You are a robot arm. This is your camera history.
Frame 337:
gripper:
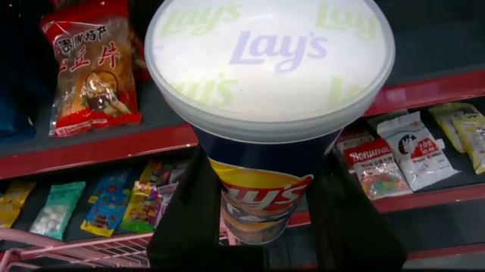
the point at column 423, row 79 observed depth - 13.9 in.
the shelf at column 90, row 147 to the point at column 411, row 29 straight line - 24.0 in.
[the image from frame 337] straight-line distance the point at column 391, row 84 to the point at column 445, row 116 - 23.9 in.
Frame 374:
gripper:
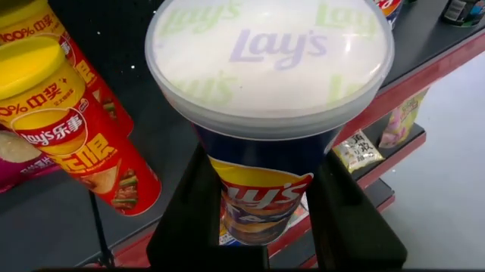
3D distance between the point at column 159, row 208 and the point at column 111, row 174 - 3.2 in.
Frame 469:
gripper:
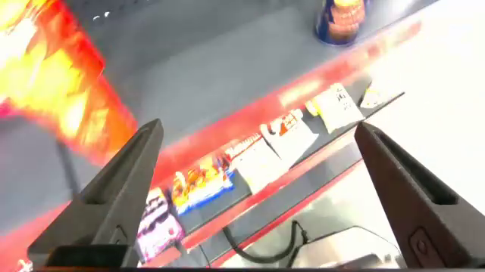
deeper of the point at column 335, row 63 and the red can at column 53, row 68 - The point at column 335, row 63.
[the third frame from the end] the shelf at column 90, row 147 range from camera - 16.6 in.
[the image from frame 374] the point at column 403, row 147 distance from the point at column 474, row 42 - 17.0 in.
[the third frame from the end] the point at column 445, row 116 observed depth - 30.8 in.
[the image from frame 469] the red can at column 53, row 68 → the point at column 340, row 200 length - 47.1 in.
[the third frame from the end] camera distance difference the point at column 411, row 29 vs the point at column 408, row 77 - 3.6 in.
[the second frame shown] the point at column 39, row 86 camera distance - 6.5 in.
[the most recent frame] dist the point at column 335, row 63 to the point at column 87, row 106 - 12.0 in.
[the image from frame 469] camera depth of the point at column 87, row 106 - 8.8 in.
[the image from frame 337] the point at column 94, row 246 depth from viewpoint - 20.3 in.
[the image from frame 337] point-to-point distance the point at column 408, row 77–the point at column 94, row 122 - 20.3 in.
